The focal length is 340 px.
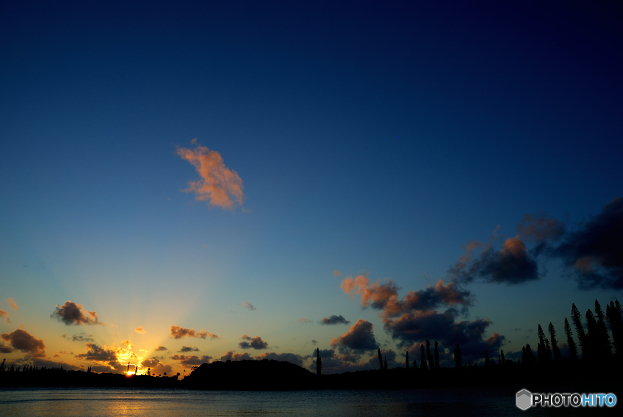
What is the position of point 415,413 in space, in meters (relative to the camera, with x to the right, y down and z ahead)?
(18.36, 36.07, 60.12)

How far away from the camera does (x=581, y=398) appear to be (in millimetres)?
76125

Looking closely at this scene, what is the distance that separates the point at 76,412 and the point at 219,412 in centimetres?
3011

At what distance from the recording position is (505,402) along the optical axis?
78.4 meters

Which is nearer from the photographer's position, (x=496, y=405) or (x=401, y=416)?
(x=401, y=416)

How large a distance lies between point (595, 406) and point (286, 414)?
55139mm

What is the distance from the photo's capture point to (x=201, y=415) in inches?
2576

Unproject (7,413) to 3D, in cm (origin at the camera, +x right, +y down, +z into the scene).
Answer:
(-6041, 4064, 6794)

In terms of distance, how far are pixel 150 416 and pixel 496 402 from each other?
245 ft

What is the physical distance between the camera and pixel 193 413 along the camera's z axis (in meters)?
71.2

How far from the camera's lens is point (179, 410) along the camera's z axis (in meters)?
78.8

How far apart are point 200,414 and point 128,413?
61.8 feet

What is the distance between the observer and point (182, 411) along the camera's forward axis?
7512 cm

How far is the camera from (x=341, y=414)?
2628 inches

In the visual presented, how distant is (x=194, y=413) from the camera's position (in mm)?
71188

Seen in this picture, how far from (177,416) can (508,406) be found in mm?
63581

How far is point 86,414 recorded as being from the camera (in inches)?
2685

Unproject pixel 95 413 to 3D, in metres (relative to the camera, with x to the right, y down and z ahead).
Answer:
(-45.91, 43.52, 72.75)

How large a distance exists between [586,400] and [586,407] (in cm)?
1832
